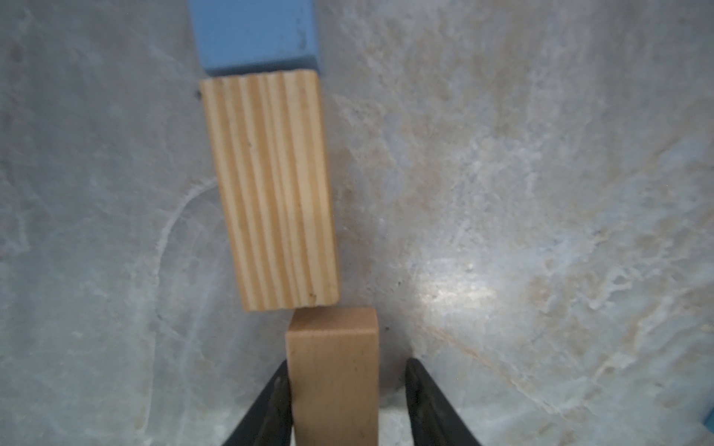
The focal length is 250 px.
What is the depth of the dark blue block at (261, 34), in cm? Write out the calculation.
Actual size ≈ 2.9 cm
Opposite edges: (194, 38), (317, 31)
Apparent size = √((317 − 194)² + (38 − 31)²) = 123 px
Depth = focal length × actual size ÷ apparent size = 250 × 2.9 ÷ 123 = 5.9 cm
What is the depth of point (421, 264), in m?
0.083
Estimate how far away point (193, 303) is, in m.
0.087
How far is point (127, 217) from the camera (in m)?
0.080
